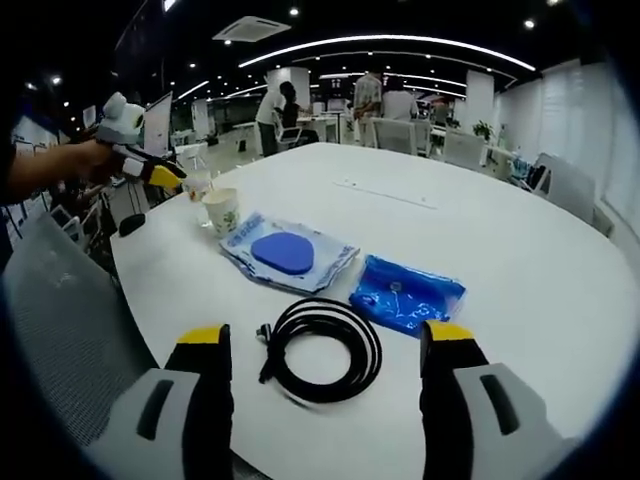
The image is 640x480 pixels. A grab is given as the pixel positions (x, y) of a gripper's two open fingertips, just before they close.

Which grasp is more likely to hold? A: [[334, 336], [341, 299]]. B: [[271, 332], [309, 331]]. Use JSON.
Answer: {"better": "A", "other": "slips"}

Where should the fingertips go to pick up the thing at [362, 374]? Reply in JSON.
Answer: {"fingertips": [[258, 355], [297, 355]]}

